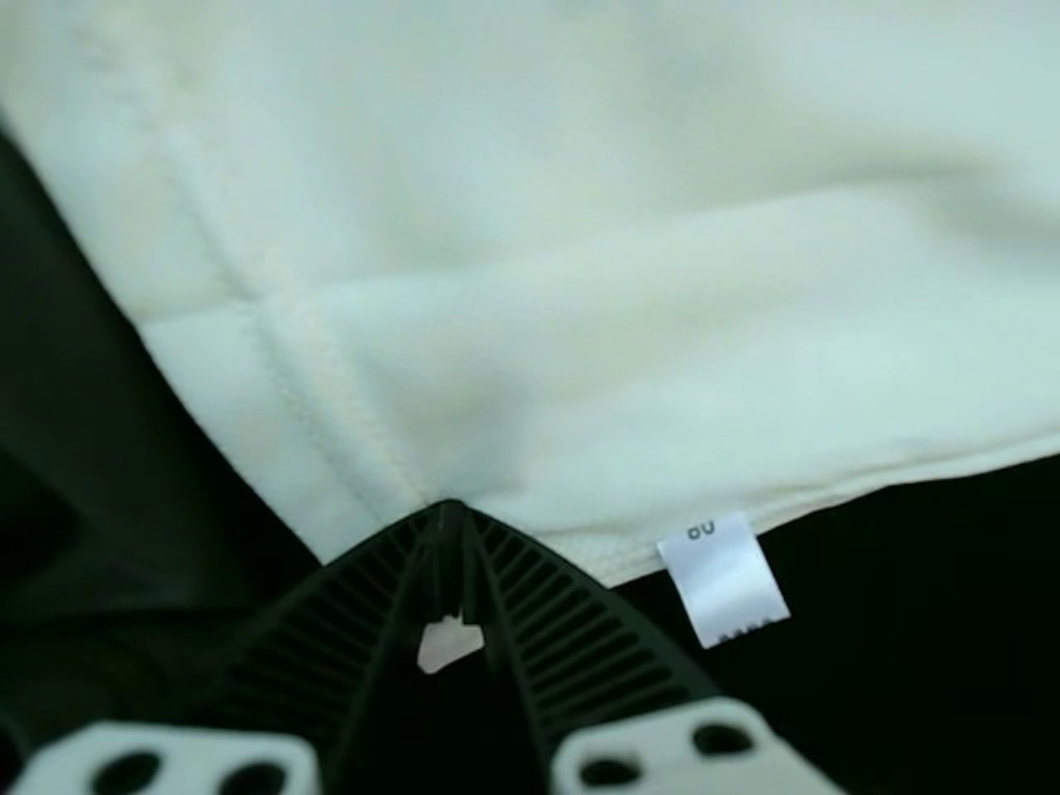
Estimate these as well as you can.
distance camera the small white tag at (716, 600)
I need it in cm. Approx. 14.4 cm.
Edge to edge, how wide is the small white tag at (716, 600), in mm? Approx. 17 mm.
